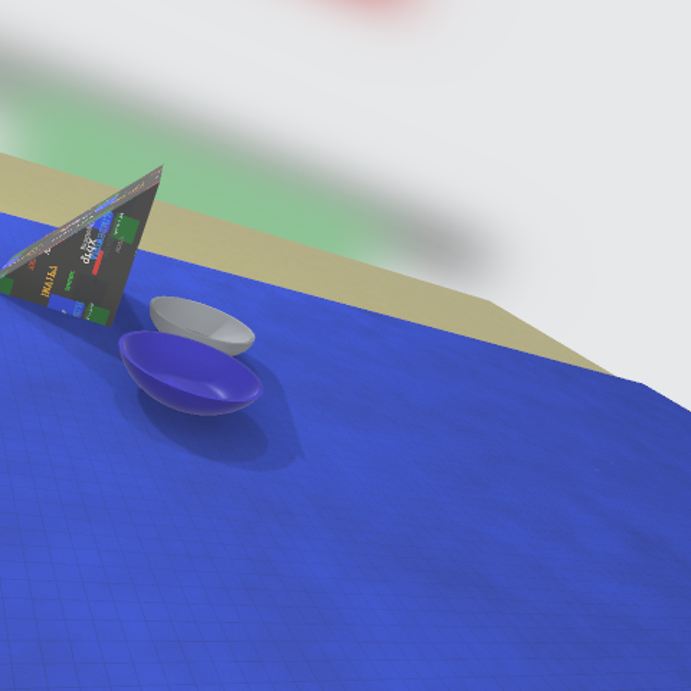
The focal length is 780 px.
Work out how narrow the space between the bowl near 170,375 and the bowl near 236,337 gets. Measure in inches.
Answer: 0.8 inches
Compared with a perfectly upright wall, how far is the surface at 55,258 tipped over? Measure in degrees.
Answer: 0 deg
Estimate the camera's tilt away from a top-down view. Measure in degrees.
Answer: 76 deg
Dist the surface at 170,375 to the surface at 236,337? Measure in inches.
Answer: 4.5 inches
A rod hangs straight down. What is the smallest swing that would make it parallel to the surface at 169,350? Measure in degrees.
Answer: 39 deg
